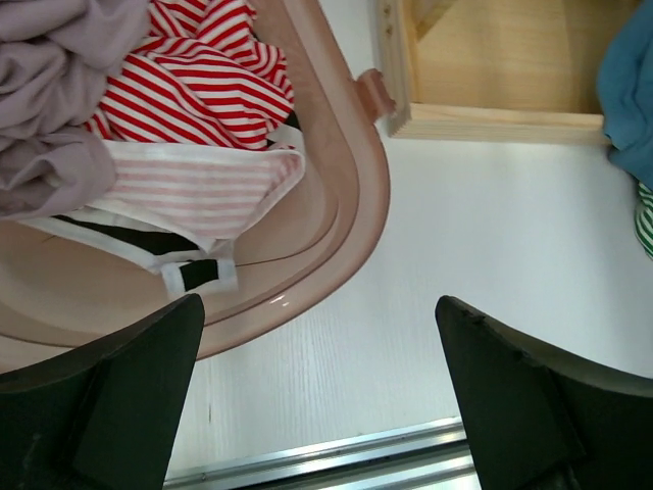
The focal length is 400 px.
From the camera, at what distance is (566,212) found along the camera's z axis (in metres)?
0.487

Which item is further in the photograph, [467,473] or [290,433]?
[467,473]

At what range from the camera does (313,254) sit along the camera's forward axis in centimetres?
32.4

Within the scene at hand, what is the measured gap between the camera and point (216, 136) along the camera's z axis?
29.2cm

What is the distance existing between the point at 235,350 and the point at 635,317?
490 millimetres

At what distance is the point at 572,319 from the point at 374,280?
256 millimetres

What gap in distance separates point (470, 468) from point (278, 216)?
32.2 cm

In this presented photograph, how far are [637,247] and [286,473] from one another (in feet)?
1.675

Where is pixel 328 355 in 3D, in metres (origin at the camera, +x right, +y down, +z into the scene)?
(0.000, 0.102, 0.381)

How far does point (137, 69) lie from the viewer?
25.9 cm

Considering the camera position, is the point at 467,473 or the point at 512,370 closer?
the point at 512,370

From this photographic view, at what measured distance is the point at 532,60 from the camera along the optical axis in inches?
19.66

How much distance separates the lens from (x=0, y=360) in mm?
220

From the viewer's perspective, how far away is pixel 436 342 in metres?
0.414

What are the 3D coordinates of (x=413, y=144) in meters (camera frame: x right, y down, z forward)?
(0.095, -0.115, 0.439)

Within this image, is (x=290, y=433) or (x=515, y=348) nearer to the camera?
(x=515, y=348)

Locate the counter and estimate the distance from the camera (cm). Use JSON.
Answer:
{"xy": [490, 235], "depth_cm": 45.1}

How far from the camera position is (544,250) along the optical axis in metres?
0.470
